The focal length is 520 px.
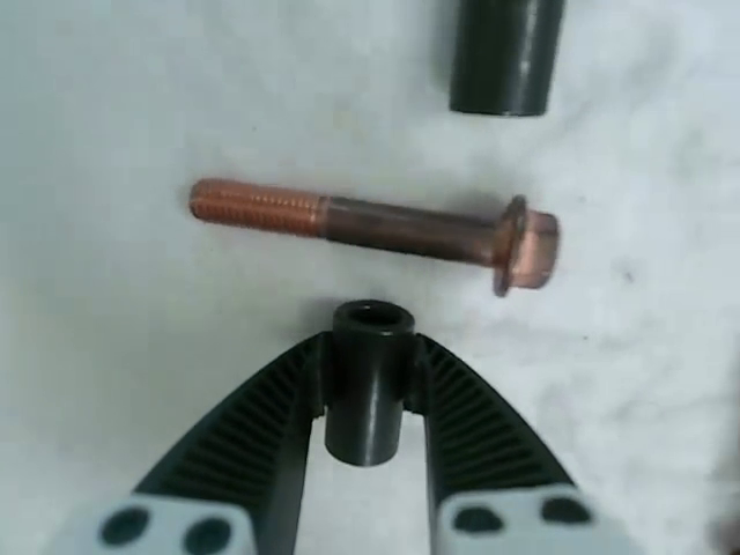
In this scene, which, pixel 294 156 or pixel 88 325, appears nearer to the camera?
pixel 294 156

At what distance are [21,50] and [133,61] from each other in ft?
0.089

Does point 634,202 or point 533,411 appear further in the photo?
point 533,411

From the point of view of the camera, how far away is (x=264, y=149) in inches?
4.98

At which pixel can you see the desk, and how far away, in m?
(105,94), 0.124 m

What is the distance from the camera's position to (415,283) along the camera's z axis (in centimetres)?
13.7

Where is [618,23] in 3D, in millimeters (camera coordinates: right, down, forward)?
(50, -54, 111)

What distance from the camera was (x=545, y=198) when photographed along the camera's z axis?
125 millimetres

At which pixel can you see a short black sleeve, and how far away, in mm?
(368, 407), 125 mm

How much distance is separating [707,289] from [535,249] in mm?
51

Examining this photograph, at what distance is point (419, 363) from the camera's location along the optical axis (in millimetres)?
122

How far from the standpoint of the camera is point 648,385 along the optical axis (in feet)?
0.460

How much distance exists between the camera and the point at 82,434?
16.2cm

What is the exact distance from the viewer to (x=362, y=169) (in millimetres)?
127

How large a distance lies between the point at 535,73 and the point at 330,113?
0.047m

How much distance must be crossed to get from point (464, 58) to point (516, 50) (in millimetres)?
11

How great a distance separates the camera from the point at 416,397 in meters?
0.121

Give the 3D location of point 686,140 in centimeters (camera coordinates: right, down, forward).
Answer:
(6.9, -3.1, 11.8)

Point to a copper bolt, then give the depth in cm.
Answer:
(370, 223), 12.4 cm

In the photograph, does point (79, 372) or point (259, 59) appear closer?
point (259, 59)
